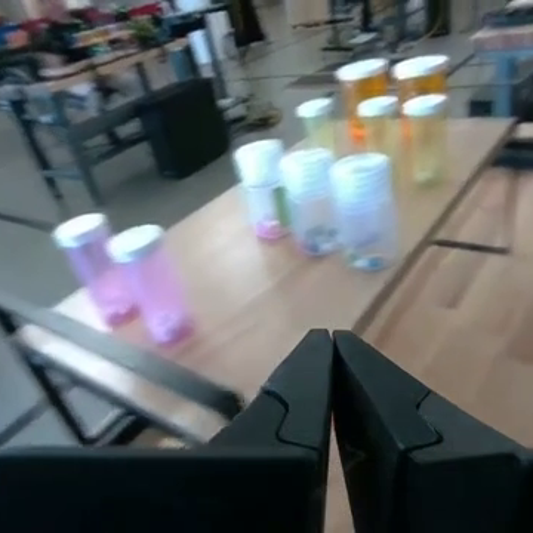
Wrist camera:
Q: which way does the pink bottle located at (135, 246) need to move to get to the white cap located at (382, 105)? left or right?
A: right
Q: Hey, quick question: would the pink bottle located at (135, 246) be too wide for the gripper if the fingers open to 5 cm? Return a boolean.
A: False
Q: With respect to the camera, is the white cap located at (382, 105) moved farther or closer when it's brought to the pink bottle located at (135, 246)?
A: closer
Q: In the displayed image, does the pink bottle located at (135, 246) lie down or up relative to the white cap located at (382, 105)?
A: down
